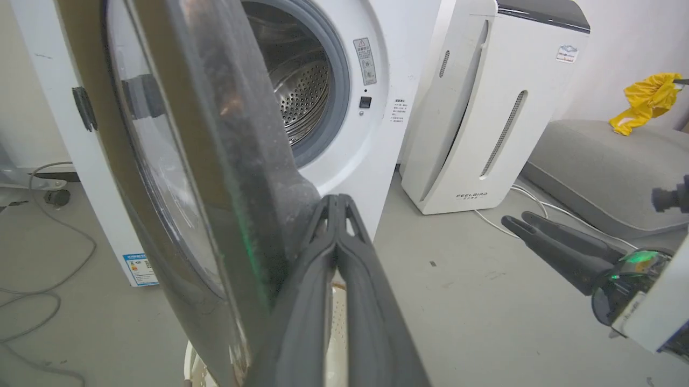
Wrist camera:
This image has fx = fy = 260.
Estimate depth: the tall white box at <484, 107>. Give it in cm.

Approximately 75.8cm

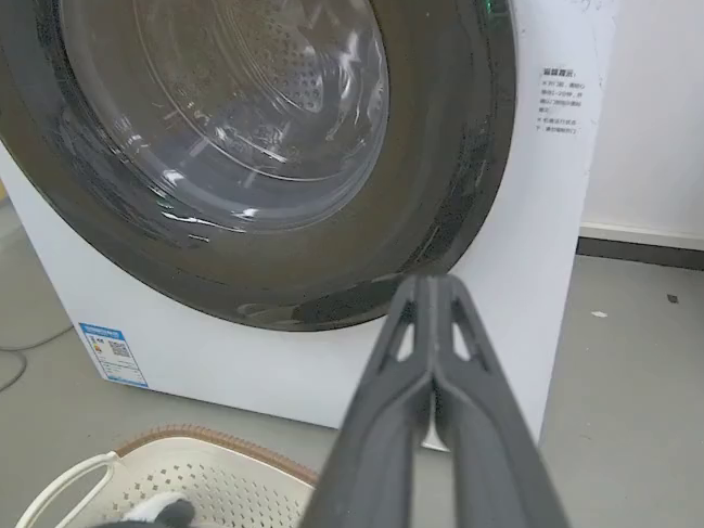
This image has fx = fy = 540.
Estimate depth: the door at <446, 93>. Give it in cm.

Approximately 35.9cm

